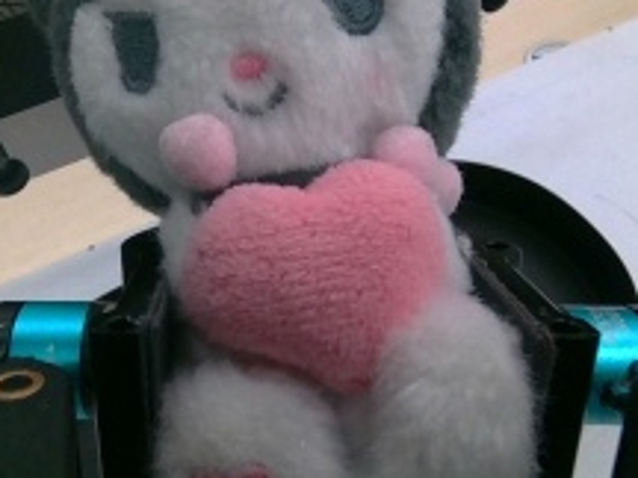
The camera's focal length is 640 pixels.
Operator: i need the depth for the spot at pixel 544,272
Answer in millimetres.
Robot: 349 millimetres
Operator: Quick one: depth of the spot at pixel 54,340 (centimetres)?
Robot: 7.7 centimetres
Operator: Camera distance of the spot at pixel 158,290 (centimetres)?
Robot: 7.8 centimetres
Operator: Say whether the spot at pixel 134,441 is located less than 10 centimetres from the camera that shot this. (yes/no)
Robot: Yes
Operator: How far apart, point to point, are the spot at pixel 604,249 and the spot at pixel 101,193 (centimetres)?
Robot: 28.0 centimetres
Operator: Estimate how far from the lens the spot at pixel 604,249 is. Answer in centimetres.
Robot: 33.0 centimetres
